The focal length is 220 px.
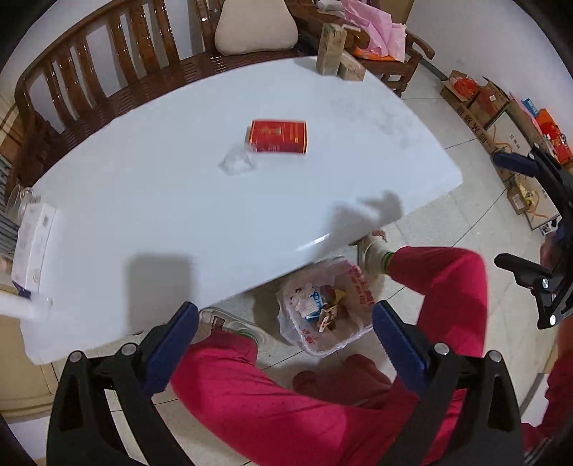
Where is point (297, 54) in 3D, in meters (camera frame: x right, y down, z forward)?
(0.062, -0.939, 0.809)

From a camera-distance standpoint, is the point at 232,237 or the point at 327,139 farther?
the point at 327,139

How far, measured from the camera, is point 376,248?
2.428 ft

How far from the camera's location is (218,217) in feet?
0.936

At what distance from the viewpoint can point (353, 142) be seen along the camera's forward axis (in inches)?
13.23

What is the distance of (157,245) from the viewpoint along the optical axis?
10.60 inches

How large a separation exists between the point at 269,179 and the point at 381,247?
0.570 m

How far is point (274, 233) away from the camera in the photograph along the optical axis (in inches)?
11.15

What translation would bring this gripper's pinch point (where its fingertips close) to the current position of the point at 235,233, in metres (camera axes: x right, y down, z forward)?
(-0.063, -0.045, 0.150)

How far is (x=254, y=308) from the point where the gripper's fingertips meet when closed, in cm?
65.1

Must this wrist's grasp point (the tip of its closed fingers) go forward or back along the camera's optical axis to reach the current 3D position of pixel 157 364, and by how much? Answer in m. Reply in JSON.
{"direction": "back", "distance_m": 0.067}

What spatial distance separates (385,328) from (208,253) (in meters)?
0.234

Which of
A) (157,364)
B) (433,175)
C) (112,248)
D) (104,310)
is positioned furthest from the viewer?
(433,175)

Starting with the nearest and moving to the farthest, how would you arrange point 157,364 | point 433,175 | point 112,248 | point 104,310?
point 157,364, point 104,310, point 112,248, point 433,175

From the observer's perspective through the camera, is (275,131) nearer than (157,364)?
No

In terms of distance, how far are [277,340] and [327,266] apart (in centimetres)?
34.0

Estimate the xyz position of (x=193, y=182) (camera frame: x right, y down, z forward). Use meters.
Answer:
(-0.135, -0.088, 0.300)

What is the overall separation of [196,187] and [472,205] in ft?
4.675

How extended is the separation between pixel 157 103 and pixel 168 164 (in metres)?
0.214

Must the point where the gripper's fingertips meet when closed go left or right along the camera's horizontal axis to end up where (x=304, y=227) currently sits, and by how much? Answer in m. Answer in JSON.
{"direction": "right", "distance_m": 0.026}

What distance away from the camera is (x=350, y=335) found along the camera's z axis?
0.519m

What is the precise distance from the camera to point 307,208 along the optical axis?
0.968ft

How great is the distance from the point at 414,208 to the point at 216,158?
1.073ft

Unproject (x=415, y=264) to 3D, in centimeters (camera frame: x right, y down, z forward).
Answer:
(37.8, 6.6, 55.4)

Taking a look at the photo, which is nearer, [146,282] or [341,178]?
[146,282]

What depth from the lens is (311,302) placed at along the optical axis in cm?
69.0

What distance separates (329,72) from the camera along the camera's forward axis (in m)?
0.395
